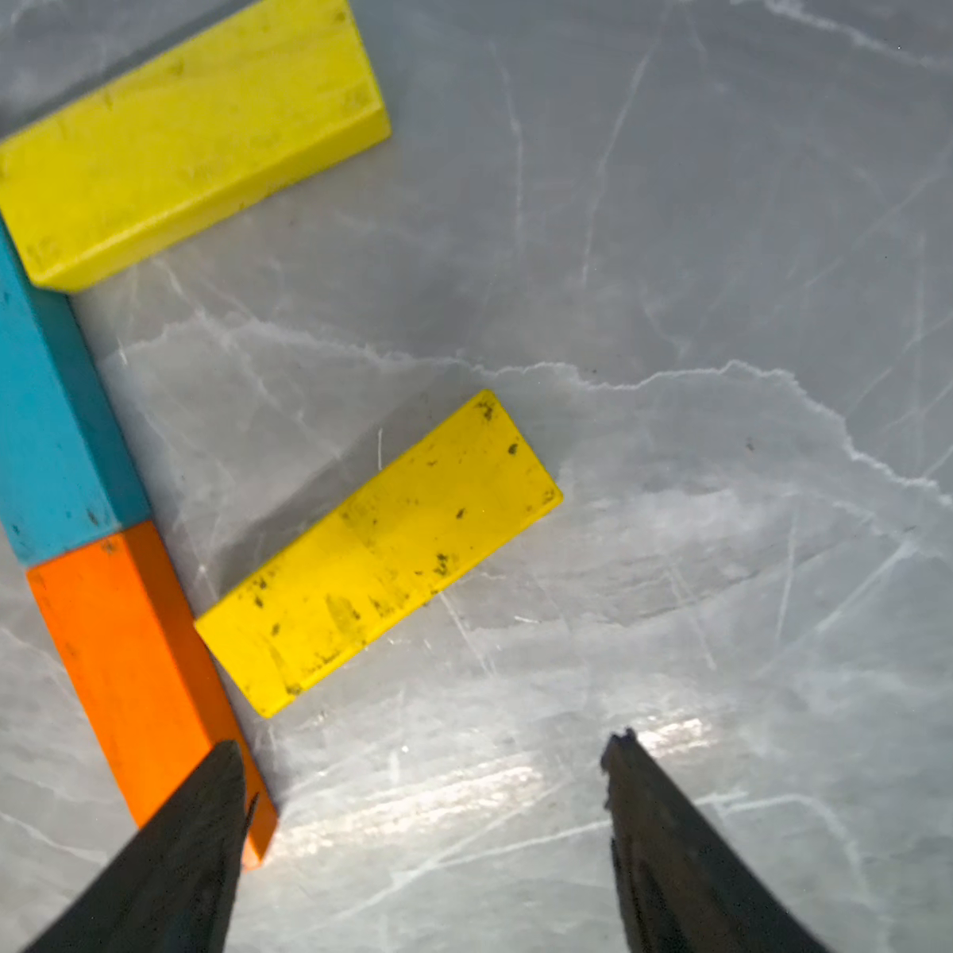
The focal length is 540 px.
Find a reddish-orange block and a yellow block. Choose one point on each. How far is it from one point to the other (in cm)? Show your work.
Reddish-orange block: pixel (113, 603), depth ≈ 13.4 cm
Yellow block: pixel (256, 104), depth ≈ 11.6 cm
Difference across the image ≈ 11.3 cm
Depth difference = 13.4 - 11.6 = 1.8 cm
Total distance = sqrt(difference across the image^2 + depth difference^2) = sqrt(11.3^2 + 1.8^2) = 11.4 cm
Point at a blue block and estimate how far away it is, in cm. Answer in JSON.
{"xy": [1, 329], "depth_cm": 12.6}
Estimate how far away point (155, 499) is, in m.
0.145
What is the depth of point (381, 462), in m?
0.140
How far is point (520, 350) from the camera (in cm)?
13.3
